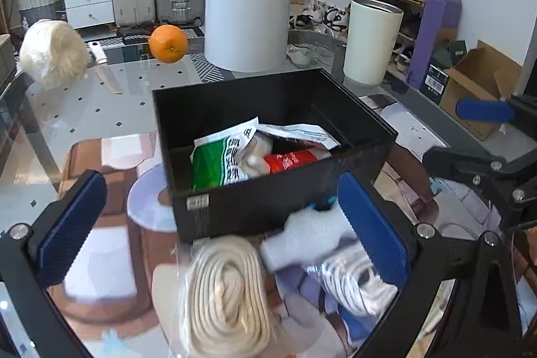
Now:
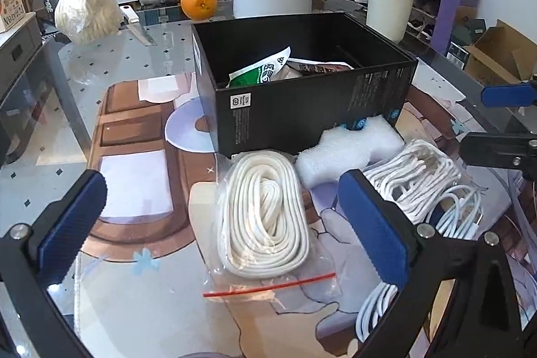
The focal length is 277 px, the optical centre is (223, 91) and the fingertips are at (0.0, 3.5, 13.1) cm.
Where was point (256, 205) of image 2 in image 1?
[217, 296]
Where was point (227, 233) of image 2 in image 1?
[188, 323]
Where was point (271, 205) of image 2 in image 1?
[232, 296]
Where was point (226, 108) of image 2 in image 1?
[183, 209]
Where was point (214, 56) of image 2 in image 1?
[176, 126]
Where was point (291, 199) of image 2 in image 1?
[252, 289]
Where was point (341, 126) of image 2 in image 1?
[310, 206]
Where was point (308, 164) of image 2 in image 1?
[272, 251]
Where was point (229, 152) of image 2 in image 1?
[190, 239]
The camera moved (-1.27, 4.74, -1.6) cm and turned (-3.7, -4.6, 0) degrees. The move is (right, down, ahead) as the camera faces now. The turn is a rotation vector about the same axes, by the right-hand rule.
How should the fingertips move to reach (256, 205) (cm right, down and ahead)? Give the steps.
Match in image 1: (217, 296)
Lens distortion: too large to triangulate
Depth by eye ~ 15.6 cm
Right of the camera ~ 2.0 cm
Down from the camera ~ 6.9 cm
From the fingertips = (right, down, depth) - fingertips = (2.0, 6.9, 15.6) - (0.0, 3.5, 13.1) = (2.0, 3.4, 2.5) cm
Between the fingers? no
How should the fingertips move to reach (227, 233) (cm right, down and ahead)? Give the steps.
Match in image 1: (188, 323)
Lens distortion: too large to triangulate
Depth by eye ~ 14.3 cm
Right of the camera ~ 0.2 cm
Down from the camera ~ 8.1 cm
From the fingertips = (right, down, depth) - fingertips = (0.2, 8.1, 14.3) - (0.0, 3.5, 13.1) = (0.2, 4.6, 1.2) cm
Between the fingers? no
